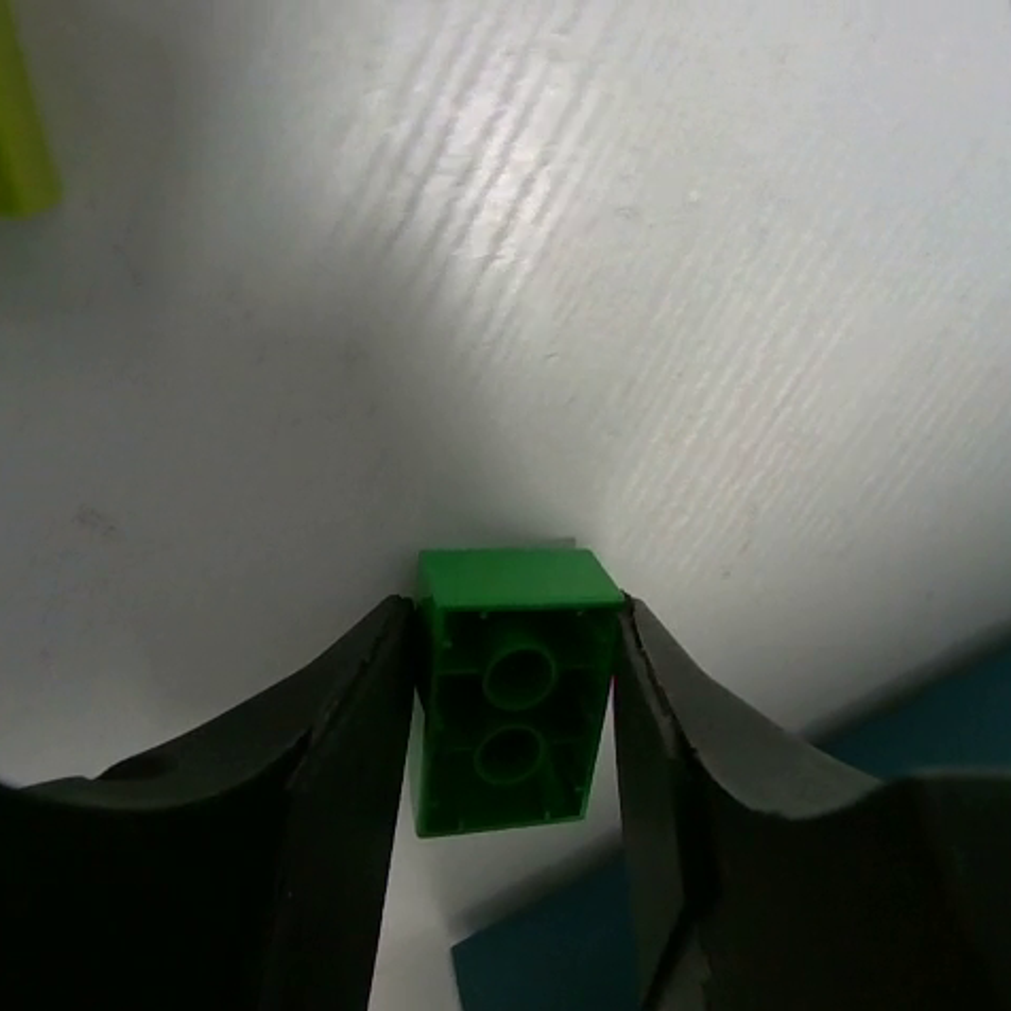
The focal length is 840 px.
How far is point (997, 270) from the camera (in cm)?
15.6
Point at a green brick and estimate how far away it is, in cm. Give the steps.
Pixel: (515, 689)
Endpoints: (517, 826), (522, 548)
Size in pixels = √((522 - 517)² + (826 - 548)²) = 278 px
Real size ≈ 5.0 cm
Distance from the camera = focal length · real size / size in pixels = 840 · 5.0 / 278 = 15.1 cm
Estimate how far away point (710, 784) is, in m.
0.069
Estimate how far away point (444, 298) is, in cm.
13.0
